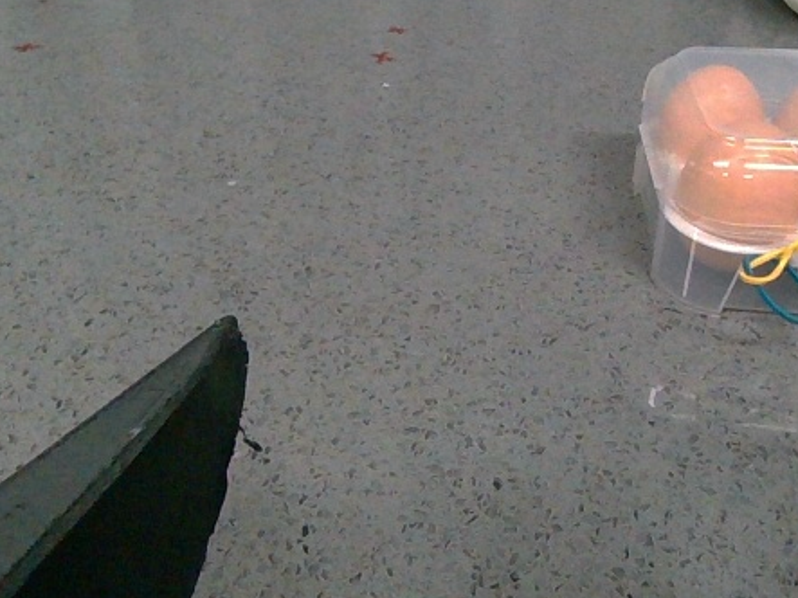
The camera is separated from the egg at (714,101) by 0.278 m.
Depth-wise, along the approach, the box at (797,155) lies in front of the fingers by 0.138 m.
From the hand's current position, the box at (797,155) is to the right.
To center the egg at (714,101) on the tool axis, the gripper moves 0.084 m right and 0.039 m down.
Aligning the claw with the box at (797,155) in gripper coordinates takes 0.100 m right and 0.041 m down.
